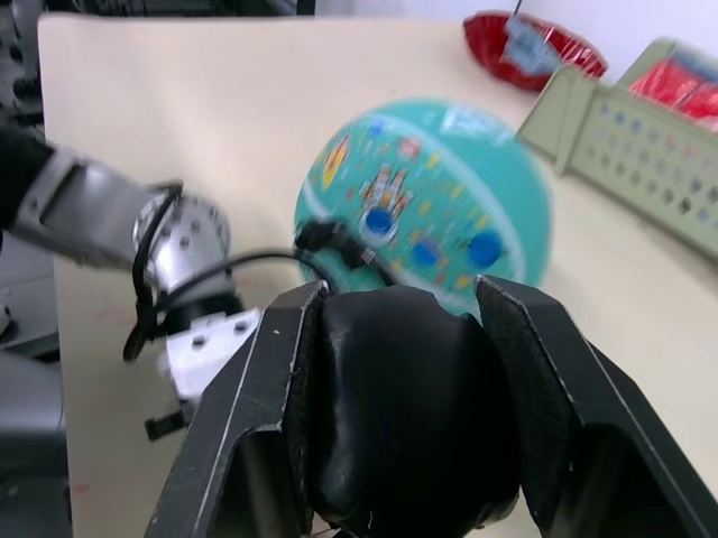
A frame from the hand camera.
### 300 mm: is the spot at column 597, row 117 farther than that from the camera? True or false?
True.

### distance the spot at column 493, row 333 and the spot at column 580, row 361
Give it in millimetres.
Roughly 26 mm.

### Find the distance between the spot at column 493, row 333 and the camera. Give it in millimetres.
Roughly 89 mm.

